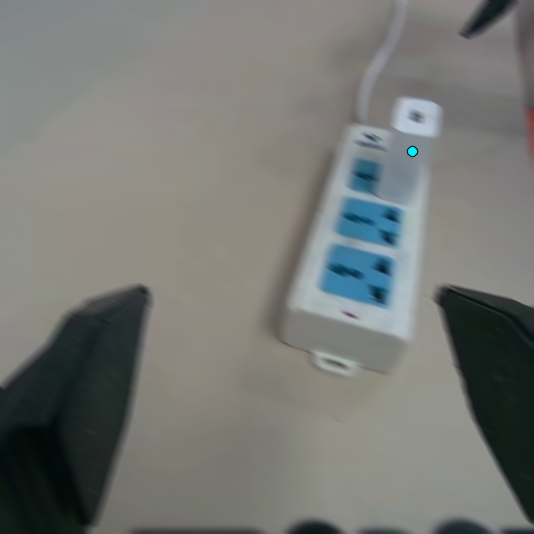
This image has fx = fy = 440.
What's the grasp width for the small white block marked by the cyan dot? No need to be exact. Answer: about 2 centimetres
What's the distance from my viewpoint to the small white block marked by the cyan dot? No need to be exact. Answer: about 22 centimetres
